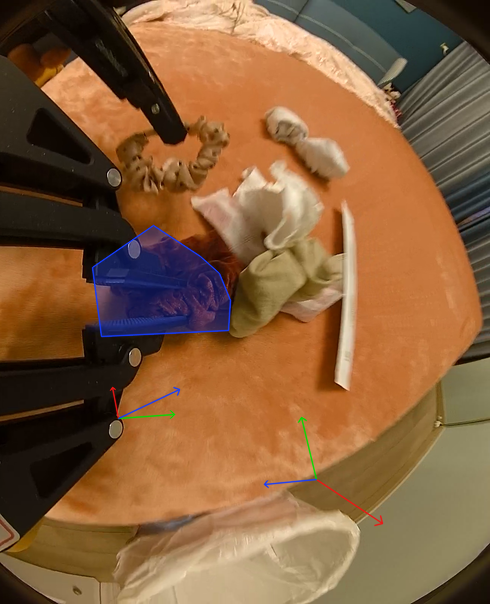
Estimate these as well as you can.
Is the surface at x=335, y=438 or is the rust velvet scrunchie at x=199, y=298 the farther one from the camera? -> The surface at x=335, y=438.
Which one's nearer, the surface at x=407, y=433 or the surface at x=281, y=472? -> The surface at x=281, y=472.
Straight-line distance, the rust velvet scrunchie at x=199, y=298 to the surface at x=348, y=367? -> 16.1 cm.
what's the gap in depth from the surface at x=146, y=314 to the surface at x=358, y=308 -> 12.0 cm.
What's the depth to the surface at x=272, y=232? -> 14.2 cm.
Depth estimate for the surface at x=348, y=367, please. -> 20.0 cm.
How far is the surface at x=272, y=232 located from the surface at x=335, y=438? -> 19.3 cm.
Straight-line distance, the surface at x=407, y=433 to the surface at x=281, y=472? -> 140.3 cm.
